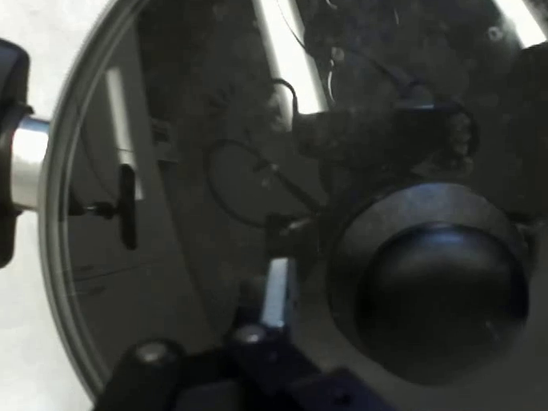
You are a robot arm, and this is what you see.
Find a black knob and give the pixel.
column 442, row 309

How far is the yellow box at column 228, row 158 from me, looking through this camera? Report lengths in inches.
not in view

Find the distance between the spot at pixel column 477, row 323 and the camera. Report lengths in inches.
5.7 inches

